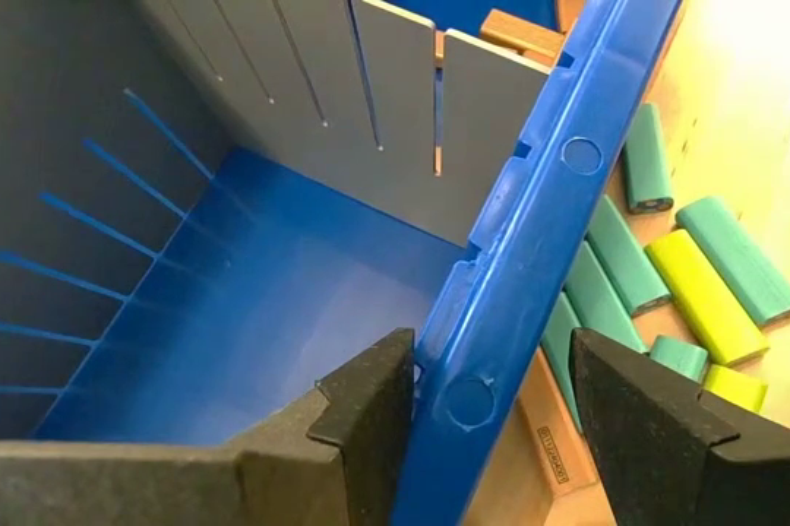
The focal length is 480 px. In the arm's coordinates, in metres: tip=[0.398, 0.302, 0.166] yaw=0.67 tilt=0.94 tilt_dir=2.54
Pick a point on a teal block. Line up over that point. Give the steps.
Teal block: at (762, 291)
Going straight down, the gripper lands at: (491, 349)
Gap right in the image ≈ 0.096 m
Gap up in the image ≈ 0.069 m
Image right, in the arm's axes = (cos(yaw), sin(yaw)) = (cos(0.67), sin(0.67)) = (0.784, 0.621)
Image up, in the arm's axes = (-sin(yaw), cos(yaw)) = (-0.621, 0.784)
Move = gap right × image right + gap up × image up = 0.096 × (0.784, 0.621) + 0.069 × (-0.621, 0.784) = (0.032, 0.114) m
New position = tip + move = (0.398, 0.302) + (0.032, 0.114) = (0.430, 0.416) m
Distance to move = √(0.032² + 0.114²) = 0.118 m
Lined up before moving (within 0.02 m)? 0.118 ≥ 0.02, so no
